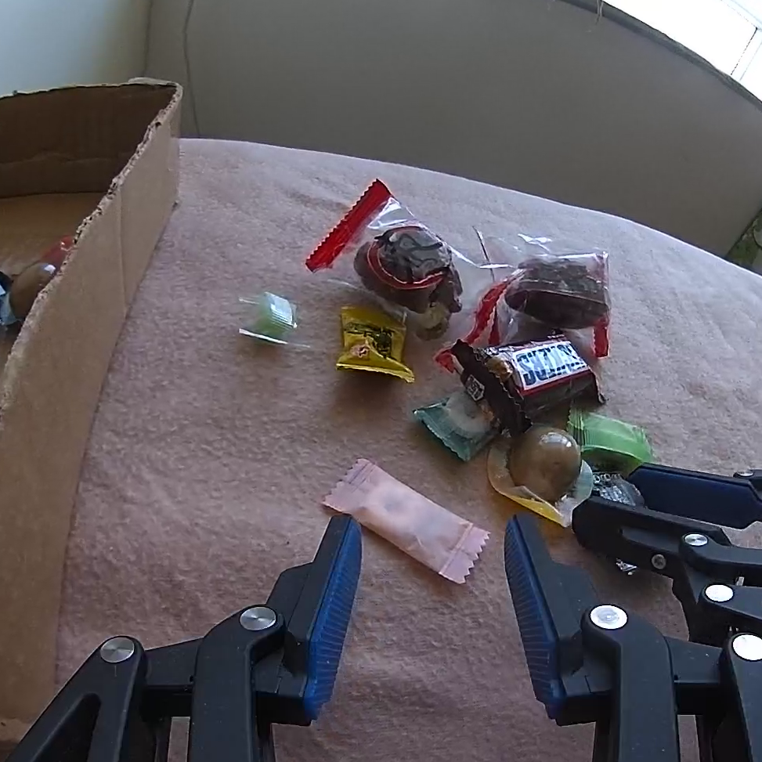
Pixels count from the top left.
Input: How long is the pale pink candy seen at (431, 534) in reality? Answer in a sentence.
Output: It measures roughly 4.8 centimetres.
Input: How far off is the green packet seen at (614, 446) from the pale pink candy seen at (431, 534)? Answer in a sentence.
Output: I'd say 8.8 centimetres.
